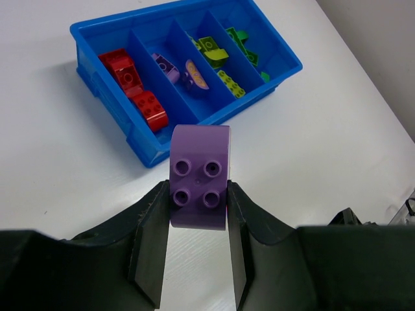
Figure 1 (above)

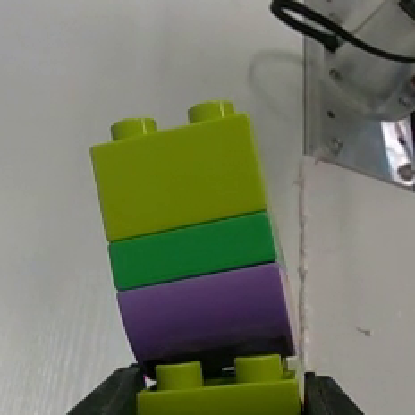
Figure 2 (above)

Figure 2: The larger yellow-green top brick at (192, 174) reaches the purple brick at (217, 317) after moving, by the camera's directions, 0.5 cm to the right, 2.7 cm down and 0.3 cm forward.
